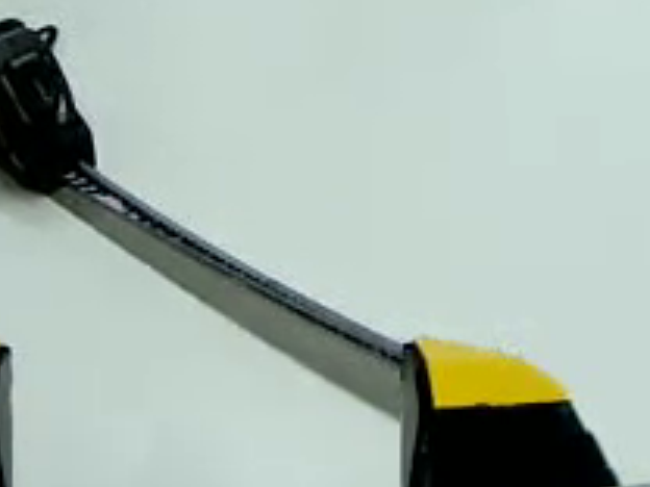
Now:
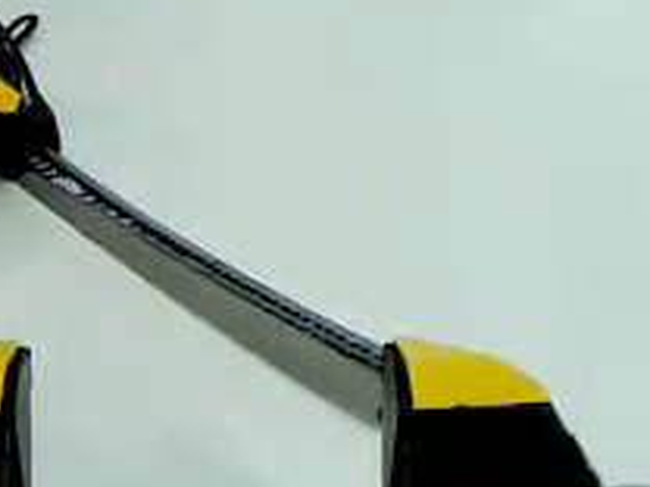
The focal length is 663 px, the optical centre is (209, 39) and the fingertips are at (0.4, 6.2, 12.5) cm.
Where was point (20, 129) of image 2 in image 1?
[55, 144]
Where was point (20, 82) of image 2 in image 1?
[58, 96]
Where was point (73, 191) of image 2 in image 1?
[112, 206]
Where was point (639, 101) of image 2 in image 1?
out of view
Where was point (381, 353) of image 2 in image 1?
[400, 354]
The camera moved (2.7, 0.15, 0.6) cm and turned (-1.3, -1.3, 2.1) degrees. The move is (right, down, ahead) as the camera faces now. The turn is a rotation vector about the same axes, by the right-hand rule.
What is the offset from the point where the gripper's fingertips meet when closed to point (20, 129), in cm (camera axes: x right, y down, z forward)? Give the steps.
Match in image 1: (55, 144)
Lens distortion: small
Without the rotation = (55, 144) rotated by (1.3, 1.3, -2.1) degrees = (75, 133)
Shift in x = 75 - 20 = 55 px
Pixels from centre = 75 - 209 = -134 px
Depth = (focal length · move right - pixels from centre · move ahead) / shift = (663 · 2.7 - (-134) · 0.6) / 55 = (1790.1 - (-80.4)) / 55 = 1870.5 / 55 = 34.0 cm
Right of the camera ≈ -10.0 cm
Down from the camera ≈ 4.8 cm
Offset = (right, down, depth) - fingertips = (-10.0, 4.8, 34.0) - (0.4, 6.2, 12.5) = (-10.4, -1.4, 21.5) cm
Between the fingers? no
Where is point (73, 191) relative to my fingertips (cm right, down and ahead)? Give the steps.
Match in image 1: (112, 206)
Lens distortion: small
Without the rotation = (112, 206) rotated by (1.3, 1.3, -2.1) degrees = (134, 193)
Shift in x = 134 - 73 = 61 px
Pixels from centre = 134 - 209 = -75 px
Depth = (focal length · move right - pixels from centre · move ahead) / shift = (663 · 2.7 - (-75) · 0.6) / 61 = (1790.1 - (-45)) / 61 = 1835.1 / 61 = 30.1 cm
Right of the camera ≈ -6.4 cm
Down from the camera ≈ 7.2 cm
Offset = (right, down, depth) - fingertips = (-6.4, 7.2, 30.1) - (0.4, 6.2, 12.5) = (-6.8, 1.0, 17.6) cm
Between the fingers? no
